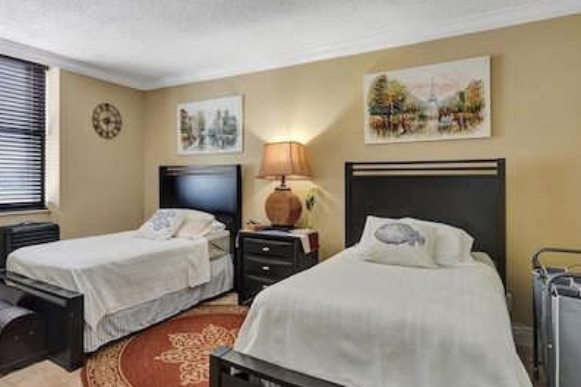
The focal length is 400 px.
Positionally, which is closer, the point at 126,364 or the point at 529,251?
the point at 126,364

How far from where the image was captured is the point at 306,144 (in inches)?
163

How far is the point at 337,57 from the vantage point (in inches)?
156

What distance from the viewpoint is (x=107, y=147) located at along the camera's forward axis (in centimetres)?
454

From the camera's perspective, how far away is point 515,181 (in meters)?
3.42

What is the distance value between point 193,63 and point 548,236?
142 inches

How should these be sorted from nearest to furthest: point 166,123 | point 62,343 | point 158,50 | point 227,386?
point 227,386 → point 62,343 → point 158,50 → point 166,123

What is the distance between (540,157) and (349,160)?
1442mm

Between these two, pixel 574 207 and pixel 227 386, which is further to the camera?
pixel 574 207

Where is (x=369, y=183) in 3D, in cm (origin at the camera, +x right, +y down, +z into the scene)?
(67, -9, 375)

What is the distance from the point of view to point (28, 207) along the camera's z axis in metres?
3.81

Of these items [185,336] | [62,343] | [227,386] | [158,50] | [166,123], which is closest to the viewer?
[227,386]

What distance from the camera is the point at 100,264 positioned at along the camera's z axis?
2.69 metres

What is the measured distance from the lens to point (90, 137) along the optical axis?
4291mm

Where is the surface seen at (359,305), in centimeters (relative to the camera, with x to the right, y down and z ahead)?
(28, 48, 182)

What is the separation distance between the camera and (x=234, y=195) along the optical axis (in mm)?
4368

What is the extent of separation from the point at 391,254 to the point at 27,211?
352cm

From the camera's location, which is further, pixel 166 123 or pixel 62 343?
pixel 166 123

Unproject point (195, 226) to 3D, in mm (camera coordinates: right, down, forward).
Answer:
(-997, 334, 3963)

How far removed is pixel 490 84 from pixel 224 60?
2.52m

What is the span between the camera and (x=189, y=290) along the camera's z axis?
12.1 feet

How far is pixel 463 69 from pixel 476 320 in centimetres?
241

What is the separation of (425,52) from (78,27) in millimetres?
3006
